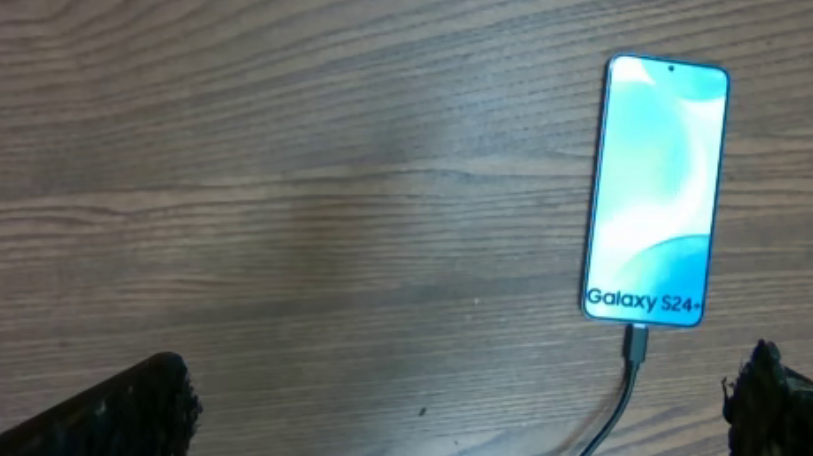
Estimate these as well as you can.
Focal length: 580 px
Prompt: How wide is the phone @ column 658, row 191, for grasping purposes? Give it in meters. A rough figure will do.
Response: 0.07m

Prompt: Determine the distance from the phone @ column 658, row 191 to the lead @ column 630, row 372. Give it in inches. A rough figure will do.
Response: 4in

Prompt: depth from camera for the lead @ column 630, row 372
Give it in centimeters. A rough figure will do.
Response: 34cm

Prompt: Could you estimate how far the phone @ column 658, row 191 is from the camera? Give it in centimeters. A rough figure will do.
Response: 34cm

